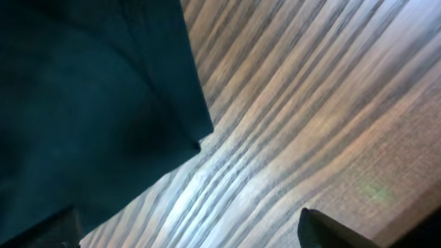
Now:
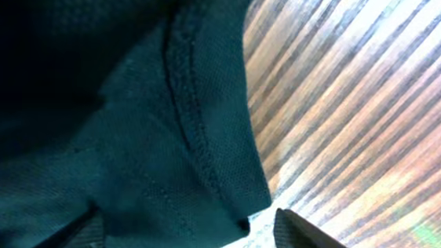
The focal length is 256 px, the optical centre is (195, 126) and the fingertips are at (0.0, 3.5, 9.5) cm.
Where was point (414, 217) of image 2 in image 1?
[343, 159]
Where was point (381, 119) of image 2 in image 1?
[299, 72]
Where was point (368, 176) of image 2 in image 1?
[298, 121]
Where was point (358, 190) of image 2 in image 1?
[292, 132]
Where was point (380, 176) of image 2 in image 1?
[308, 120]
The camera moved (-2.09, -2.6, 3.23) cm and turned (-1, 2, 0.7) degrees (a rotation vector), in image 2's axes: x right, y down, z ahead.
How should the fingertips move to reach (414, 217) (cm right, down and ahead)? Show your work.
Match in image 1: (343, 159)
Lens distortion: small
Corrected for the turn = (343, 159) rotated by (1, -2, -0.7) degrees = (331, 152)
Shift in x = 331 - 414 = -83 px
Pixels from centre = 331 - 195 = 136 px
Depth = (focal length * move right - pixels from centre * move ahead) / shift = (256 * (-2.09) - 136 * 3.23) / (-83) = (-535.04 - 439.28) / (-83) = -974.32 / (-83) = 11.7 cm
Right of the camera ~ 10.2 cm
Down from the camera ~ 4.2 cm
Offset = (right, down, depth) - fingertips = (10.2, 4.2, 11.7) - (0.0, 3.5, 9.5) = (10.2, 0.7, 2.2) cm
Between the fingers? no
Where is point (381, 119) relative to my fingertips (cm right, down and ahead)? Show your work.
Match in image 1: (299, 72)
Lens distortion: small
Corrected for the turn = (299, 72) rotated by (1, -2, -0.7) degrees = (288, 67)
Shift in x = 288 - 381 = -93 px
Pixels from centre = 288 - 195 = 93 px
Depth = (focal length * move right - pixels from centre * move ahead) / shift = (256 * (-2.09) - 93 * 3.23) / (-93) = (-535.04 - 300.39) / (-93) = -835.43 / (-93) = 9.0 cm
Right of the camera = (x - centre x) * depth / focal length = (381 - 195) * 9.0 / 256 = 6.5 cm
Down from the camera = (y - centre y) * depth / focal length = (119 - 126) * 9.0 / 256 = -0.2 cm
Offset = (right, down, depth) - fingertips = (6.5, -0.2, 9.0) - (0.0, 3.5, 9.5) = (6.5, -3.7, -0.5) cm
Between the fingers? no
